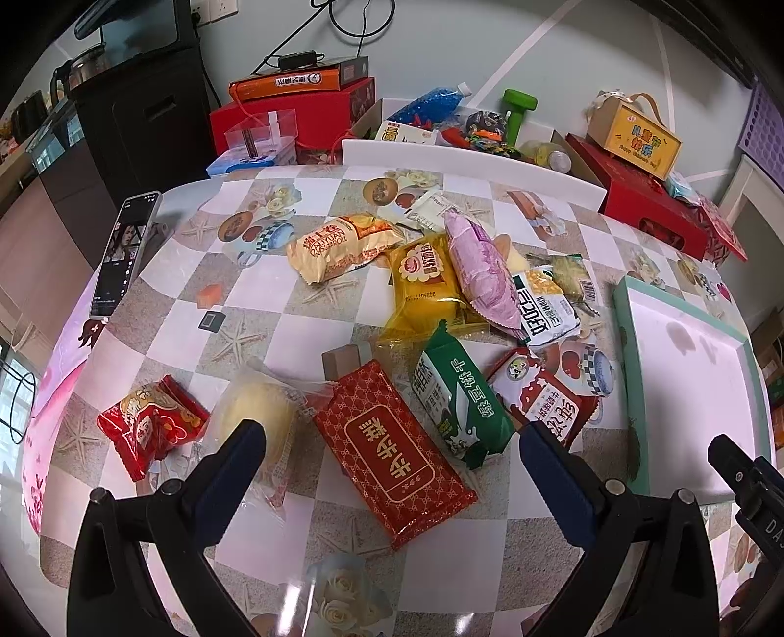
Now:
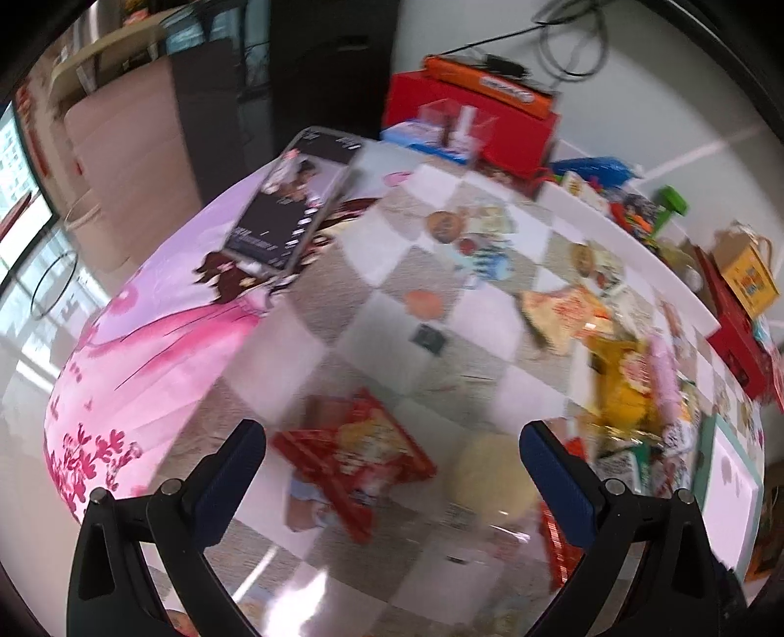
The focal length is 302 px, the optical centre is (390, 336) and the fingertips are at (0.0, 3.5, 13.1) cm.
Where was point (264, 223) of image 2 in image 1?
[107, 286]
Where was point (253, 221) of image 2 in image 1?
[101, 287]
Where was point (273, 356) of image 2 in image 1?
[108, 372]
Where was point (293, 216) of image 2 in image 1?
[123, 272]
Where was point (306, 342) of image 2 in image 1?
[130, 356]
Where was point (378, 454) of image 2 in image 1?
[136, 410]
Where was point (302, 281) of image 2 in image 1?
[115, 315]
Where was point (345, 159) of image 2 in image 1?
[149, 212]
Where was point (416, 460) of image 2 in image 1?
[185, 415]
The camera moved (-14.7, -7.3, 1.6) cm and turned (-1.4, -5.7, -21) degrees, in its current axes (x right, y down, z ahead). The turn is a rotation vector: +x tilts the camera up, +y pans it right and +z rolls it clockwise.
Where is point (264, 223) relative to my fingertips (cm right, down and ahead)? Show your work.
Same point in image 1: (107, 286)
Lens distortion: too large to triangulate
Depth by eye ~ 24.0 cm
Right of the camera ~ -11.3 cm
Down from the camera ~ -10.1 cm
From the fingertips = (right, down, depth) - fingertips = (-11.3, -10.1, 24.0) - (0.0, 3.5, 13.1) = (-11.3, -13.6, 10.9) cm
Between the fingers? no
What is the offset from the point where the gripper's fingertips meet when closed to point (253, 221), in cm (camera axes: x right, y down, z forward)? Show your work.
Same point in image 1: (101, 287)
Lens distortion: too large to triangulate
Depth by eye ~ 24.0 cm
Right of the camera ~ -12.5 cm
Down from the camera ~ -10.5 cm
From the fingertips = (right, down, depth) - fingertips = (-12.5, -10.5, 24.0) - (0.0, 3.5, 13.1) = (-12.5, -14.0, 10.9) cm
Between the fingers? no
